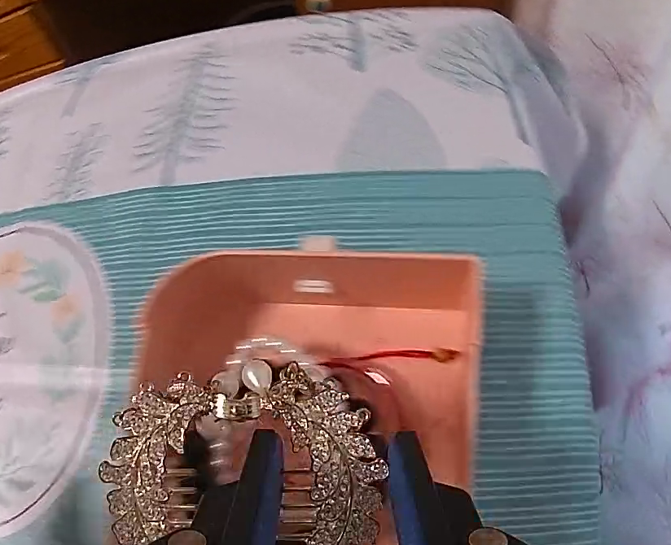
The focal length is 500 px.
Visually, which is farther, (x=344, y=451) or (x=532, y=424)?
(x=532, y=424)

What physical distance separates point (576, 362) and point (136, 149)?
292mm

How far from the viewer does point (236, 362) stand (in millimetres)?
202

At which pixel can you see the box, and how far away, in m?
(312, 268), 0.205 m

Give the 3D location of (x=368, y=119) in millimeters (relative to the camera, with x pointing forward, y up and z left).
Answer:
(293, 93, -20)

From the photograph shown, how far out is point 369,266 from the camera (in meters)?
0.199

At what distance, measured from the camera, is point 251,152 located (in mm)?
292

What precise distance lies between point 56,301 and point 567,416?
0.918ft

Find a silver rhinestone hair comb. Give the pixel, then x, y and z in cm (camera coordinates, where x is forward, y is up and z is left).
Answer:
(149, 459), at (17.0, -6.9, 7.1)

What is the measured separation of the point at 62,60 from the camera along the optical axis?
2.838ft

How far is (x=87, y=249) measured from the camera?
27.7cm

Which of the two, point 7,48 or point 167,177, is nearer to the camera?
point 167,177

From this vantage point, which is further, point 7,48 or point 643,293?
point 7,48

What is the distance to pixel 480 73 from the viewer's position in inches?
11.95

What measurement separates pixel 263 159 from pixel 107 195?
0.104m

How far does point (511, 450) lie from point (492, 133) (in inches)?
7.04

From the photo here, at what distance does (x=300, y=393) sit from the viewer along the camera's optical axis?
7.40 inches

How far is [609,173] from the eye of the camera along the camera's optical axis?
0.404 meters

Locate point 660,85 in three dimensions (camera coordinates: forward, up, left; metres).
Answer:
(0.286, 0.141, -0.231)
